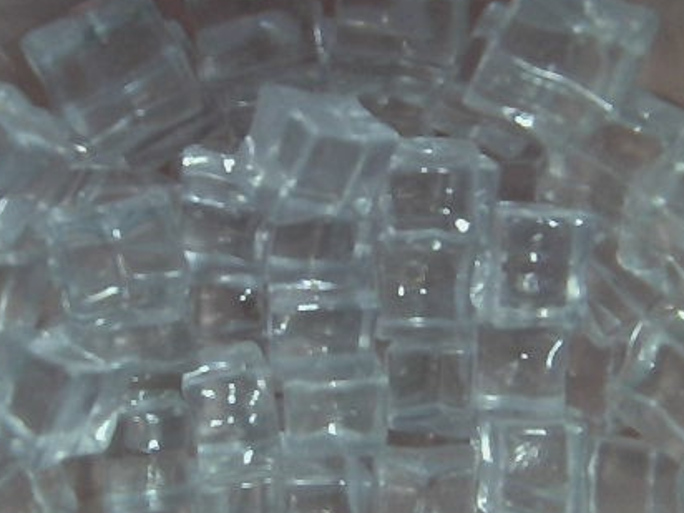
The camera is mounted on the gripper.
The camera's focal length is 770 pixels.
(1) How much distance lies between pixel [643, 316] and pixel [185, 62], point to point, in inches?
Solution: Approximately 4.2 in.
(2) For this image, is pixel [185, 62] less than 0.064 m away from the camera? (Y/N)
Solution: N.
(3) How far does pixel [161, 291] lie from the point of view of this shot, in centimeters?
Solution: Approximately 15.7 cm.
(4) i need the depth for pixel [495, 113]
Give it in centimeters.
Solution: Approximately 15.4 cm.
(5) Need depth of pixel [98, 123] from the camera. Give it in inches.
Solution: Approximately 5.5 in.
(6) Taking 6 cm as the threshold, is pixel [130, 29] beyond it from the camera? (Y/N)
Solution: Y.
